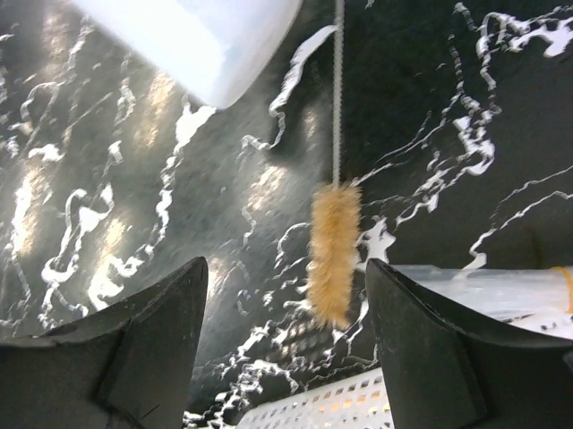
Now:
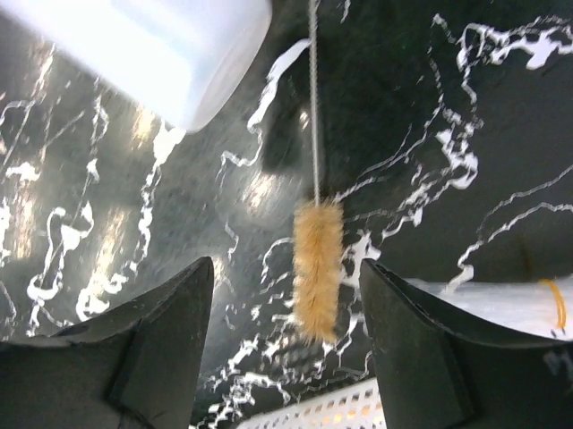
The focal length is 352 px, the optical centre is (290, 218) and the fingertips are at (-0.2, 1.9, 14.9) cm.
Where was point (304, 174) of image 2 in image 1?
[324, 157]
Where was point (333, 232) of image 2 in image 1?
[351, 214]
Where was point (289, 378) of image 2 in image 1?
[298, 366]
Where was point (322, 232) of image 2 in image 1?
[340, 215]
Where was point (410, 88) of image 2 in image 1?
[430, 74]
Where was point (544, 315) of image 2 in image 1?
[556, 300]
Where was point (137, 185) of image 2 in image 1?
[157, 167]
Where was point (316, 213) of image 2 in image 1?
[335, 195]
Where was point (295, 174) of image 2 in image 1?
[315, 158]
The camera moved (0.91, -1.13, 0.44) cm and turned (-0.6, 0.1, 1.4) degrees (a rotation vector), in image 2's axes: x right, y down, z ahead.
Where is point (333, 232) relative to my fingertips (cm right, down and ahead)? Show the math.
Match in image 1: (351, 214)
Lens distortion: small
Corrected for the turn = (351, 214) rotated by (0.6, -0.1, -1.4) degrees = (350, 209)
Shift in y = 209 - 232 = -23 px
Pixels from centre = 209 - 218 = -9 px
Depth = (focal length * move down - pixels from centre * move ahead) / shift = (352 * (-1.13) - (-9) * 0.44) / (-23) = (-397.76 - (-3.96)) / (-23) = -393.8 / (-23) = 17.1 cm
Right of the camera = (x - centre x) * depth / focal length = (333 - 290) * 17.1 / 352 = 2.1 cm
Down from the camera = (y - centre y) * depth / focal length = (232 - 218) * 17.1 / 352 = 0.7 cm
From the fingertips = (right, down, depth) - fingertips = (2.1, 0.7, 17.1) - (-0.2, 1.9, 14.9) = (2.3, -1.2, 2.2) cm
Between the fingers? no
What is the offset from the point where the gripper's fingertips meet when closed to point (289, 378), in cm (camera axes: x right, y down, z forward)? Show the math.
Match in image 1: (298, 366)
Lens distortion: small
Corrected for the turn = (298, 366) rotated by (0.6, -0.1, -1.4) degrees = (301, 361)
Shift in y = 361 - 378 = -17 px
Pixels from centre = 361 - 218 = 143 px
Depth = (focal length * move down - pixels from centre * move ahead) / shift = (352 * (-1.13) - 143 * 0.44) / (-17) = (-397.76 - 62.92) / (-17) = -460.68 / (-17) = 27.1 cm
Right of the camera = (x - centre x) * depth / focal length = (289 - 290) * 27.1 / 352 = -0.1 cm
Down from the camera = (y - centre y) * depth / focal length = (378 - 218) * 27.1 / 352 = 12.3 cm
From the fingertips = (right, down, depth) - fingertips = (-0.1, 12.3, 27.1) - (-0.2, 1.9, 14.9) = (0.1, 10.4, 12.2) cm
Between the fingers? no
